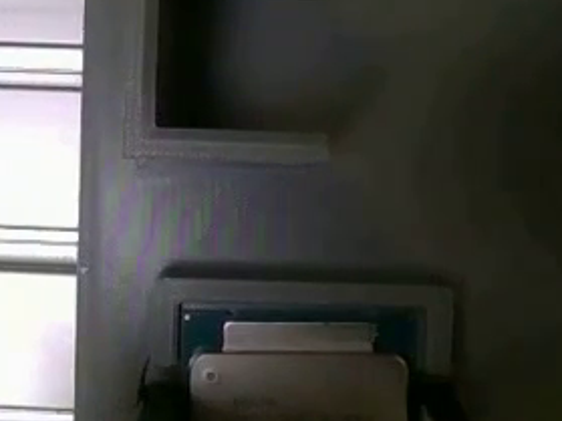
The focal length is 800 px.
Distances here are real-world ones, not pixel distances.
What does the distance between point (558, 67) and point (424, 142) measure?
3.2cm

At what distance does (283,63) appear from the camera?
0.162m

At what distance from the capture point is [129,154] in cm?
12.5

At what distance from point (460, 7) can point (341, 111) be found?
0.106ft

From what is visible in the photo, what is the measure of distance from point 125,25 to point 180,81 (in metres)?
0.021

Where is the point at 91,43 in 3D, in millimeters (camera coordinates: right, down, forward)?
(-39, -35, 162)

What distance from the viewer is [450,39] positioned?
16.4 cm

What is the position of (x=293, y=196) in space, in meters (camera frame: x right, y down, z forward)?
(0.002, -0.003, 0.164)

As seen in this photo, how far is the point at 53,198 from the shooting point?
0.169m

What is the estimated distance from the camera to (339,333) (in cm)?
16.0

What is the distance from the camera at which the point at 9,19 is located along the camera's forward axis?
0.166m

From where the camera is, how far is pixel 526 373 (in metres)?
0.171

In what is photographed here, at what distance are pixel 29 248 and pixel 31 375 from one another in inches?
1.10

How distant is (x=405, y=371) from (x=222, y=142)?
0.063 meters

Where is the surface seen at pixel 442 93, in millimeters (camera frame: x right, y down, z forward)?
(33, -24, 164)

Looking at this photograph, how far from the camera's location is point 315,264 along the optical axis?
0.544ft

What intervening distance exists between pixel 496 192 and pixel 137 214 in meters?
0.074

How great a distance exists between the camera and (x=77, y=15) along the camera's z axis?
166mm
